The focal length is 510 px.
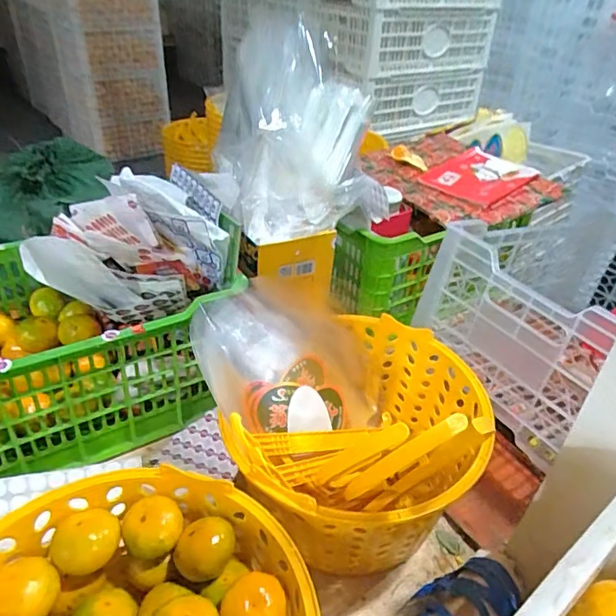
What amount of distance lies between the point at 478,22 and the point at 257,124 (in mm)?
1563

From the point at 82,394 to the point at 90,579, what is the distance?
0.270 meters

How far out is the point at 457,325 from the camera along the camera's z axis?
3.064 feet

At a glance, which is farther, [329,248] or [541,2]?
[541,2]

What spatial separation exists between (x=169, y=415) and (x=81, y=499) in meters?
0.301

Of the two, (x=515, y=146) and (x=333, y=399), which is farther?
(x=515, y=146)

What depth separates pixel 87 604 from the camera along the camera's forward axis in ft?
1.621

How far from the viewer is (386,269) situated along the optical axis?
0.956 meters

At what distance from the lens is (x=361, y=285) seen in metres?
0.983

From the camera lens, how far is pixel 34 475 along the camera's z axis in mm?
713

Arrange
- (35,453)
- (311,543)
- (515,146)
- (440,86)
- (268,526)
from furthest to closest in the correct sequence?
(440,86), (515,146), (35,453), (311,543), (268,526)

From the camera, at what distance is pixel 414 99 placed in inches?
73.90

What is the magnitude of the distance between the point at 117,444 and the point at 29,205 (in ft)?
3.888

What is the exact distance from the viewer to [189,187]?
2.660 ft

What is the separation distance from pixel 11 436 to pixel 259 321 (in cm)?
37.1

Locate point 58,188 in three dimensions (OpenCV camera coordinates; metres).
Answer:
(-0.997, -0.478, 2.050)

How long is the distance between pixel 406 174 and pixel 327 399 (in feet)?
2.080

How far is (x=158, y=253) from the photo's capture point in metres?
0.763

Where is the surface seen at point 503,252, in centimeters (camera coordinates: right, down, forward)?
(35.5, -10.0, 92.5)

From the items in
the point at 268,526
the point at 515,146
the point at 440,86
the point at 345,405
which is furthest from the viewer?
the point at 440,86

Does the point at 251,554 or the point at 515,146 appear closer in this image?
the point at 251,554

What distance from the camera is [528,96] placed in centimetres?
220.5

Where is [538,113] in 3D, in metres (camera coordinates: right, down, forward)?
(1.008, -0.849, 2.240)
